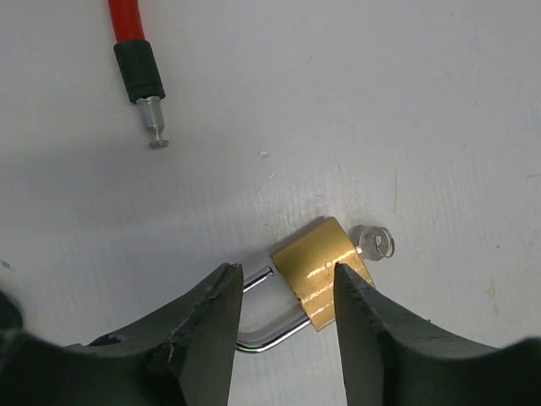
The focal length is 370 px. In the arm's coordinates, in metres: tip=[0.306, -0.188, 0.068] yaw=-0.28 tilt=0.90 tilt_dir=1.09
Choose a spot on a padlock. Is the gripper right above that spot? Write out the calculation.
Padlock: at (307, 261)
Where the gripper would land: (265, 261)
Offset right in the image ~ 0.019 m
Offset up in the image ~ 0.001 m
Image right, in the arm's axes = (cos(yaw), sin(yaw)) = (cos(-0.28), sin(-0.28)) = (0.961, -0.276)
Image up, in the arm's axes = (-sin(yaw), cos(yaw)) = (0.276, 0.961)
Move = offset right * image right + offset up * image up = 0.019 * (0.961, -0.276) + 0.001 * (0.276, 0.961) = (0.019, -0.004) m
New position = tip + move = (0.306, -0.188) + (0.019, -0.004) = (0.325, -0.192) m
Length of the move = sqrt(0.019**2 + (-0.004)**2) = 0.019 m
Lined up (within 0.02 m)? 0.019 < 0.02, so yes
